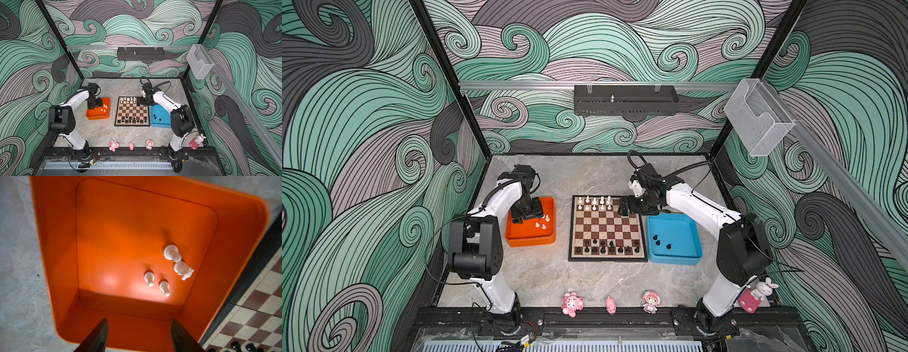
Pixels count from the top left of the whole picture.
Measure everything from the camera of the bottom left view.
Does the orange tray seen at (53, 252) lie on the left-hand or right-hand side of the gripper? That's left.
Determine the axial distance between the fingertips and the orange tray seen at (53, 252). Something like 0.032 meters.
